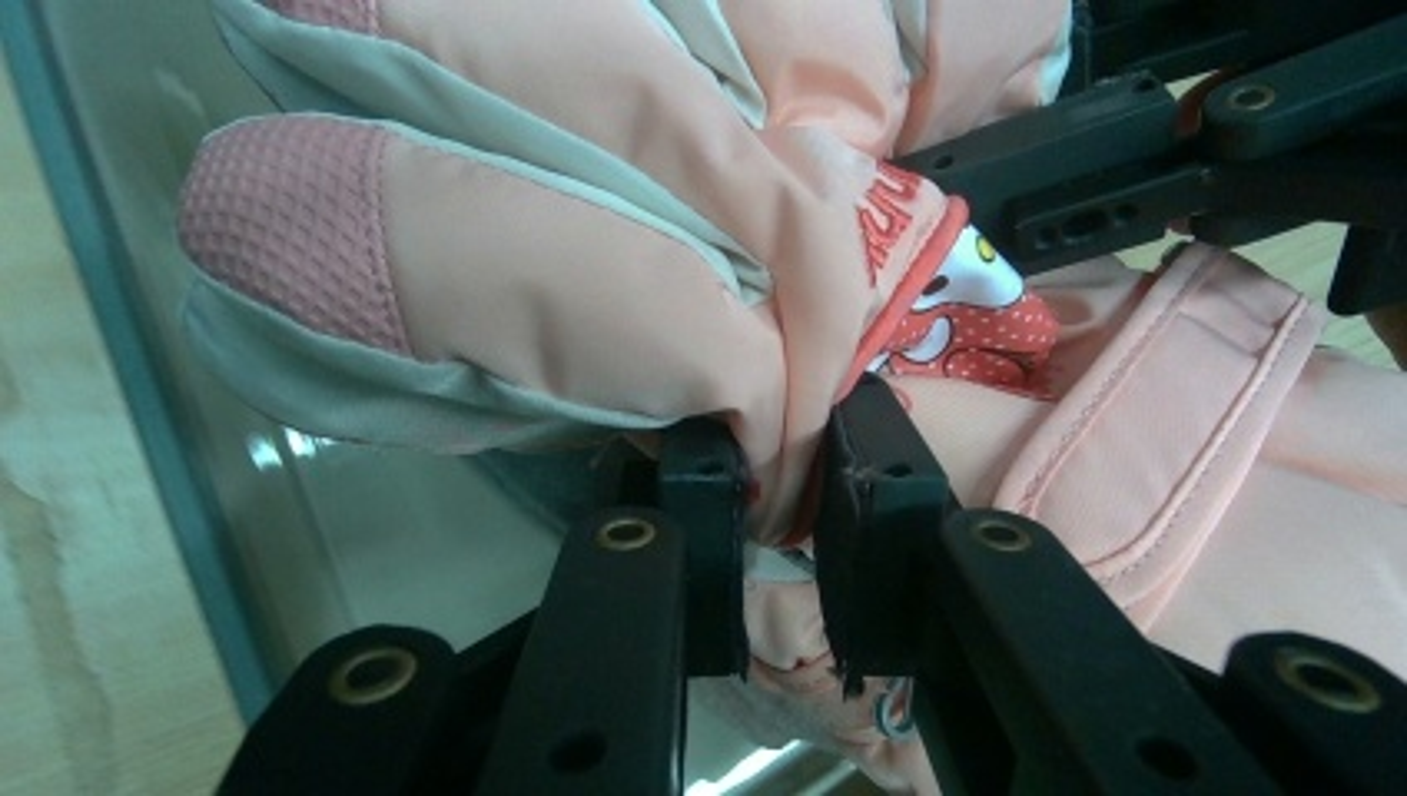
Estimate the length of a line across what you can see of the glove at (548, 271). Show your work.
True span ≈ 9.4 cm
Edges: (204, 271), (1010, 271)
Apparent span = 1010 - 204 = 806 px
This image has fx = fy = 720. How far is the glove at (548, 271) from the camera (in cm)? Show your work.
Depth = focal length × true span / apparent span = 720 × 9.4 / 806 = 8.4 cm
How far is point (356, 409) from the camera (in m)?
0.08
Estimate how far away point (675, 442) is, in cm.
8.4
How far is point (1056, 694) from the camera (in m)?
0.05
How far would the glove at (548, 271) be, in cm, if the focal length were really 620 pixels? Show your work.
Depth = focal length × true span / apparent span = 620 × 9.4 / 806 = 7.2 cm
